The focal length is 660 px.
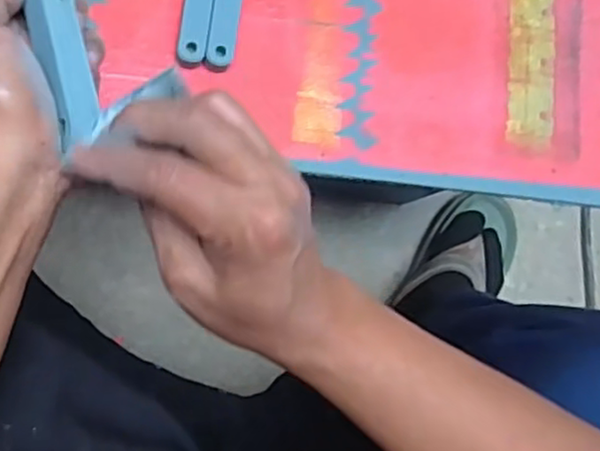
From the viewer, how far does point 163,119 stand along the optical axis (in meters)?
0.240

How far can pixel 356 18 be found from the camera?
50.4cm

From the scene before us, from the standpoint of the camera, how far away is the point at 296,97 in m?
0.483

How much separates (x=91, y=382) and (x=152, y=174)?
0.559 feet

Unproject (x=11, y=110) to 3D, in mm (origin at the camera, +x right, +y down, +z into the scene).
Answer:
(-111, -45, 237)

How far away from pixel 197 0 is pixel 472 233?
46.2 centimetres

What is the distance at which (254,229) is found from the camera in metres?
0.241

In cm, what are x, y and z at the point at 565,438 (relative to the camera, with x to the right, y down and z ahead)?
(10.6, 8.9, 30.9)

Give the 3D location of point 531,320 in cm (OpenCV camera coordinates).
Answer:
(12.5, 5.3, 41.5)

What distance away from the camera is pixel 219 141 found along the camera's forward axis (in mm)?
243

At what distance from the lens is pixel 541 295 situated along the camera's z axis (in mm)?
869

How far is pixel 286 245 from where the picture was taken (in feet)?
0.821

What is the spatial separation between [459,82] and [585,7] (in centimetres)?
11.9

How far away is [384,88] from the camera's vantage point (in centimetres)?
50.1

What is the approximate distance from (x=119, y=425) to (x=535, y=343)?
238mm

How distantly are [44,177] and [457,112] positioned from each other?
1.130ft

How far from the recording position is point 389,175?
0.492 metres
